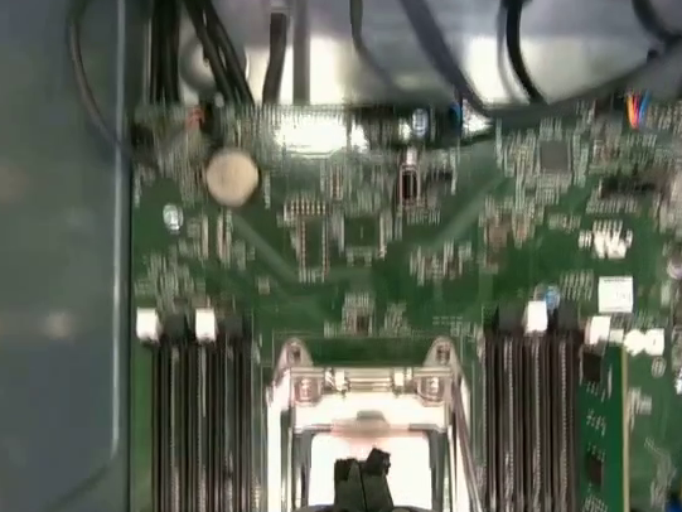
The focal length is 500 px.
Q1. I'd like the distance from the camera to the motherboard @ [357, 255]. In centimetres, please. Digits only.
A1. 19.2

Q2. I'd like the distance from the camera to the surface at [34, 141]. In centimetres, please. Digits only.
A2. 13.5

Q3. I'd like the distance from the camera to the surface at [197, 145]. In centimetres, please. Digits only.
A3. 19.3

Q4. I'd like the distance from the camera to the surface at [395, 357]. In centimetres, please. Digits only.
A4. 18.9

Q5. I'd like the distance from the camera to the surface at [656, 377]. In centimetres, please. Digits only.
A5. 19.0

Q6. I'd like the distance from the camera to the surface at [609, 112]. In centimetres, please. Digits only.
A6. 19.6

